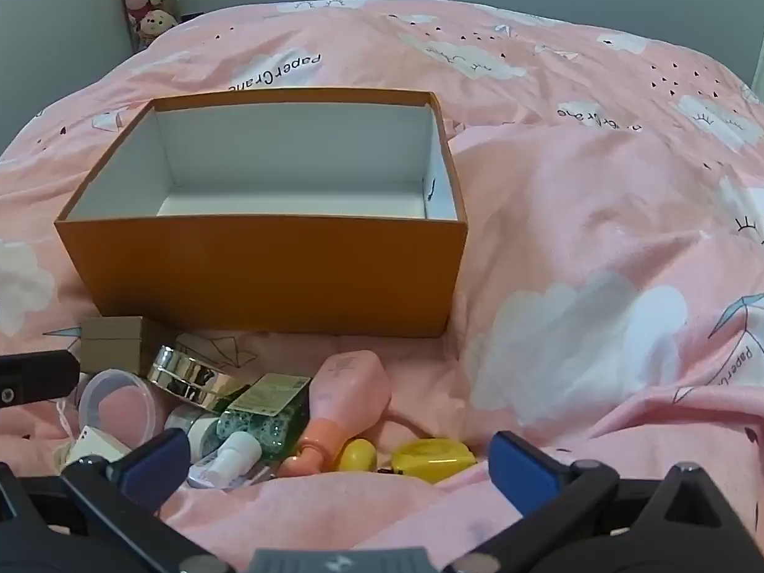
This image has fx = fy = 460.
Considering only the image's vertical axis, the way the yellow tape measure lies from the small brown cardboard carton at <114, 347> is down.
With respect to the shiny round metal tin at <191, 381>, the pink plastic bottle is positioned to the right in the frame.
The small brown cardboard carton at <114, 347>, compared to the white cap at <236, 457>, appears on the left side in the image.
